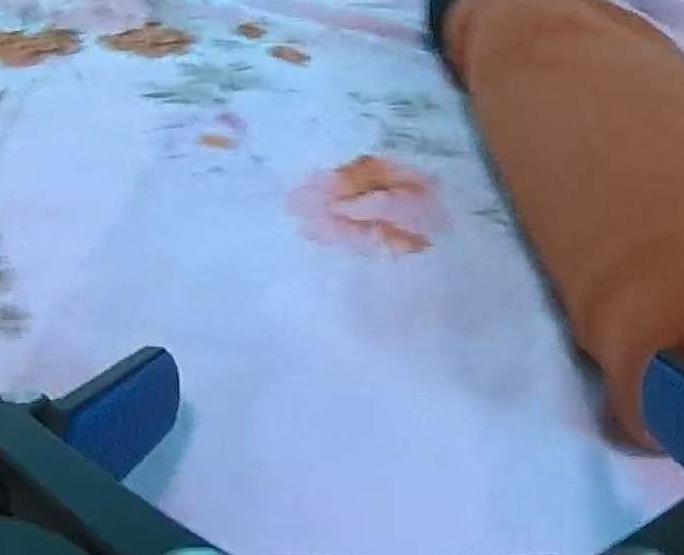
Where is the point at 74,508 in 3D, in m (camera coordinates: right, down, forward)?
(-0.029, 0.025, 0.073)

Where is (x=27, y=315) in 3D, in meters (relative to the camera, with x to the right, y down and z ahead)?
(-0.079, 0.011, 0.174)

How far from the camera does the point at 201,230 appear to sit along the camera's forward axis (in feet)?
0.726

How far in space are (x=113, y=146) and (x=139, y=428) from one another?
14.0 cm

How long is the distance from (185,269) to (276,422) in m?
0.058

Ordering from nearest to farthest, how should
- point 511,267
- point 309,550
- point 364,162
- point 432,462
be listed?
1. point 309,550
2. point 432,462
3. point 511,267
4. point 364,162

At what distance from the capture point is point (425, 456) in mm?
170

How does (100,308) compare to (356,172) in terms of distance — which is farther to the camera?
(356,172)

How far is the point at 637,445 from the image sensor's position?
0.604ft

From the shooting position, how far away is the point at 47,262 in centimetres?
19.0

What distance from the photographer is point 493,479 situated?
16.8 centimetres

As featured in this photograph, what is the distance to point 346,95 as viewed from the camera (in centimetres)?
32.5

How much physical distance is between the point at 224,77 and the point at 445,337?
167 mm

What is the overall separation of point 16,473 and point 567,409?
149 millimetres

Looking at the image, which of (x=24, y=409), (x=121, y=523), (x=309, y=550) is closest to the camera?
(x=121, y=523)

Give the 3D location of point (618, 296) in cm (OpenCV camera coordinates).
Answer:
(7.1, 0.6, 18.2)

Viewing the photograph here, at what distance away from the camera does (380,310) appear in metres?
0.210

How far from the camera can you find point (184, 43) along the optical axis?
327mm

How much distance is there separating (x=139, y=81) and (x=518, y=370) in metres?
0.187

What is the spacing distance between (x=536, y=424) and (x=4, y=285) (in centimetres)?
14.2

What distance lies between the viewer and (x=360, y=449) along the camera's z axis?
16.8cm

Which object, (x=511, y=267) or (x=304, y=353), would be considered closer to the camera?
(x=304, y=353)

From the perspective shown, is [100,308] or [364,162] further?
[364,162]
